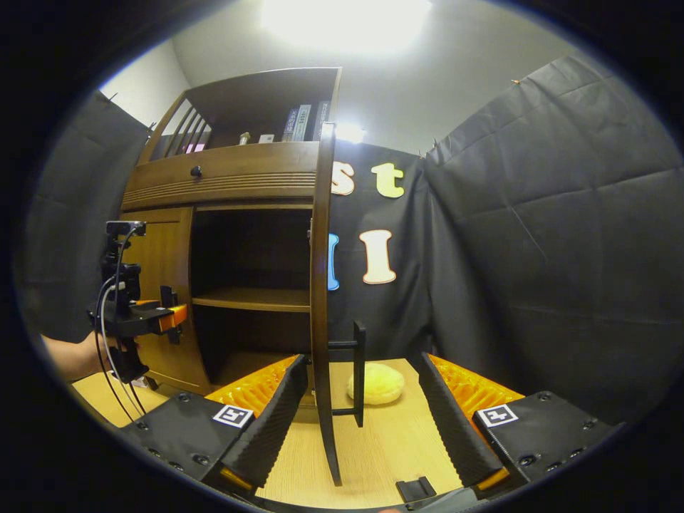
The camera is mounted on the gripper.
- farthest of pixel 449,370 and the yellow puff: the yellow puff
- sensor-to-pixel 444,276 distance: 101.0 centimetres
